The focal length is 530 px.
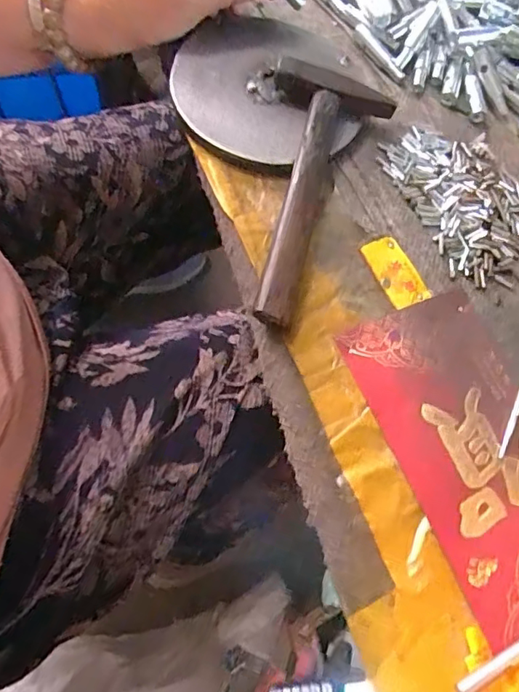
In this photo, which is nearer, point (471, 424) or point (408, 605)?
point (408, 605)

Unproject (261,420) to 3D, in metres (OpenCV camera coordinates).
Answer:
(0.003, 0.056, 0.420)

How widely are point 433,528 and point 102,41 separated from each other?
0.352 meters

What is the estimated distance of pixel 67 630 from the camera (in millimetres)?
428

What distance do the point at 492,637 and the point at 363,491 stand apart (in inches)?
3.20

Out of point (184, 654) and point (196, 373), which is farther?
point (184, 654)

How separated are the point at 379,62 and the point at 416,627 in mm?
350

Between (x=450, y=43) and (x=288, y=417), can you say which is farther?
(x=450, y=43)

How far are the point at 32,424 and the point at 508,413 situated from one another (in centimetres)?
30.9

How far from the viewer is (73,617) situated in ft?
1.389

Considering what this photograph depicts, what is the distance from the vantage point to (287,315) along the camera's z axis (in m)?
0.269

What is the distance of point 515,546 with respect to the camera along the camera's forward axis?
0.832 ft

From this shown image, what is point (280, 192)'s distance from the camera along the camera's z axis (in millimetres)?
315

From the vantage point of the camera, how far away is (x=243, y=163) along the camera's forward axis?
12.52 inches

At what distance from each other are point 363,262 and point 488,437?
0.116 m

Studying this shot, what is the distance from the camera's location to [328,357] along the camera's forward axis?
282mm

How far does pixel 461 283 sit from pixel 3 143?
415 mm

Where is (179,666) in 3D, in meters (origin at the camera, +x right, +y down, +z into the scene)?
(-0.082, 0.337, 0.615)

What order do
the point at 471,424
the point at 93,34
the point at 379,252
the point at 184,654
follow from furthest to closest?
the point at 184,654 → the point at 93,34 → the point at 379,252 → the point at 471,424

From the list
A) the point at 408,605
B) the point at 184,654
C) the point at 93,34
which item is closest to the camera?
the point at 408,605

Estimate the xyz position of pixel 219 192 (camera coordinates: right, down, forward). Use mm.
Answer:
(-23, -92, 312)

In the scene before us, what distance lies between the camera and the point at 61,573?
0.387 meters

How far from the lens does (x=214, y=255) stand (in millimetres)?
948
